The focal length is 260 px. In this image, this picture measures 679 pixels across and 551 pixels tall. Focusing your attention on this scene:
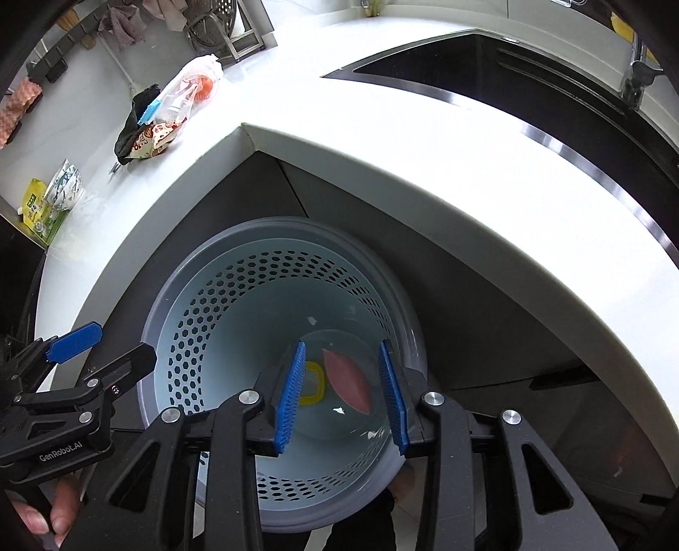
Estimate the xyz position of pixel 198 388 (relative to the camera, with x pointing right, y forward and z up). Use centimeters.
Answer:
(-16.9, 26.1, -11.8)

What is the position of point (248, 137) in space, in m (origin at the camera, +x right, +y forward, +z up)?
(-0.088, 0.207, 0.144)

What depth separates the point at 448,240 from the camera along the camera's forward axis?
0.127 m

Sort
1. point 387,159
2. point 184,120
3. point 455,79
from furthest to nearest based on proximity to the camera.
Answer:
point 455,79, point 184,120, point 387,159

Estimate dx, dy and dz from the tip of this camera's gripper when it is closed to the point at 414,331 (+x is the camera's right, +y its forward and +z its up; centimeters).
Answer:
(4.5, 2.9, 1.0)

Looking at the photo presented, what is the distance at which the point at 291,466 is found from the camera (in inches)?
9.60

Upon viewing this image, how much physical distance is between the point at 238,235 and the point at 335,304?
151 millimetres

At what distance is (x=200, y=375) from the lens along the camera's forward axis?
27.1cm

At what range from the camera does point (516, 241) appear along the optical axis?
9.2cm

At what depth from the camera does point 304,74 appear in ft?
0.717

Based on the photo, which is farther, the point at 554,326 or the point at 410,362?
the point at 410,362

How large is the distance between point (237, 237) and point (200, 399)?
0.193m

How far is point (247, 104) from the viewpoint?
0.212 meters

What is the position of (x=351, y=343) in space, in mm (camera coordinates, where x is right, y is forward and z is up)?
(15, 363, -78)

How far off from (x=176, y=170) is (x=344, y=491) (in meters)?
0.292

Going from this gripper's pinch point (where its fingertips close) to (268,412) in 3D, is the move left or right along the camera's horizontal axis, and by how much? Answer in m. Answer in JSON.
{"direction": "left", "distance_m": 0.024}

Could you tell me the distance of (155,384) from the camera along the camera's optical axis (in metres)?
0.203

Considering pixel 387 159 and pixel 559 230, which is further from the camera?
pixel 387 159

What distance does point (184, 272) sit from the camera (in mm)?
229

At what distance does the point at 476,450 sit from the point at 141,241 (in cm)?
27.5

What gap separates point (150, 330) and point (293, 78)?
0.311 m

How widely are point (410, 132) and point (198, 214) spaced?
0.669 feet

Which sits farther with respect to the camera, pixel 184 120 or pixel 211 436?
pixel 184 120

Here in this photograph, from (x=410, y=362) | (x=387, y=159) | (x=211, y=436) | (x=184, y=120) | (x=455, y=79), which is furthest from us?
(x=455, y=79)

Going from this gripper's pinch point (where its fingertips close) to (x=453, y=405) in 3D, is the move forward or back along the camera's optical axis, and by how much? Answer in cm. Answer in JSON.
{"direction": "back", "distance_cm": 5.8}

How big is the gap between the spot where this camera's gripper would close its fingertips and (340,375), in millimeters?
249

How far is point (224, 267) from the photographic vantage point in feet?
0.832
